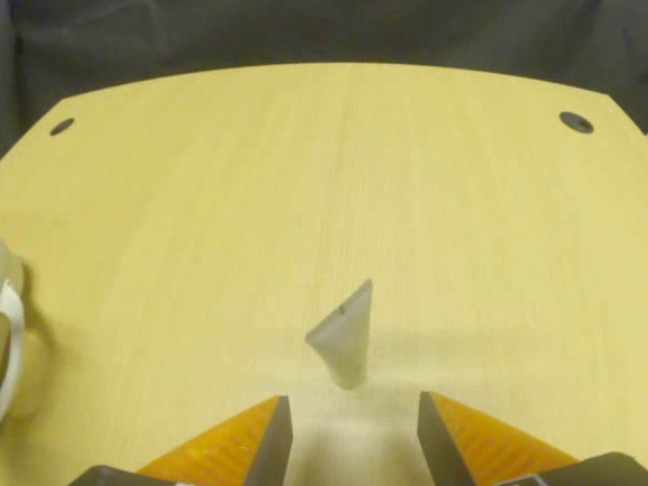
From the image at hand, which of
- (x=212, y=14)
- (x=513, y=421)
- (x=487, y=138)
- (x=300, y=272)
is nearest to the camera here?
(x=513, y=421)

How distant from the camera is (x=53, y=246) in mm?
317

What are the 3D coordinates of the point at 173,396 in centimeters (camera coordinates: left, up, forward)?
(10.7, -12.0, 21.5)

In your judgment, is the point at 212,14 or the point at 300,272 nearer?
the point at 300,272

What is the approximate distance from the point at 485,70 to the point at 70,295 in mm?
795

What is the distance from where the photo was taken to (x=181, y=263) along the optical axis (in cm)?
28.8

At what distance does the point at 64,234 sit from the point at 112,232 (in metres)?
0.078

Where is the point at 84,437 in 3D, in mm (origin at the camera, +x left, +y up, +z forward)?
(189, -167, 193)

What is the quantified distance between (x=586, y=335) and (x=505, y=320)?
7.0 centimetres

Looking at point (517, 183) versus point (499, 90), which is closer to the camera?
point (517, 183)

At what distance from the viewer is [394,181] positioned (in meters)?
0.325

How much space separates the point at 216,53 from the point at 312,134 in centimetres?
47.7

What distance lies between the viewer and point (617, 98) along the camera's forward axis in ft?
1.749

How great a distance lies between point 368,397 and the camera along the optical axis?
207mm

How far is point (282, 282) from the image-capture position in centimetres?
26.7

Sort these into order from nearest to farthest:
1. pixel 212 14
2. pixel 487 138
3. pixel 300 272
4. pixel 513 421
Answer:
pixel 513 421
pixel 300 272
pixel 487 138
pixel 212 14

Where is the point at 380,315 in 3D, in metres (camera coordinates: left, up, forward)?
(-0.038, -0.057, 0.241)

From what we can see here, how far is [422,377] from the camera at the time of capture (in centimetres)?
21.1

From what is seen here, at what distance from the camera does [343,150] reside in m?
0.360

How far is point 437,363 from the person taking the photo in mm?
216

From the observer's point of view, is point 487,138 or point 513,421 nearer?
point 513,421

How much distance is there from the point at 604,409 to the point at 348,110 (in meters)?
0.431

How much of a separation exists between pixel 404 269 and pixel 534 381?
133 mm
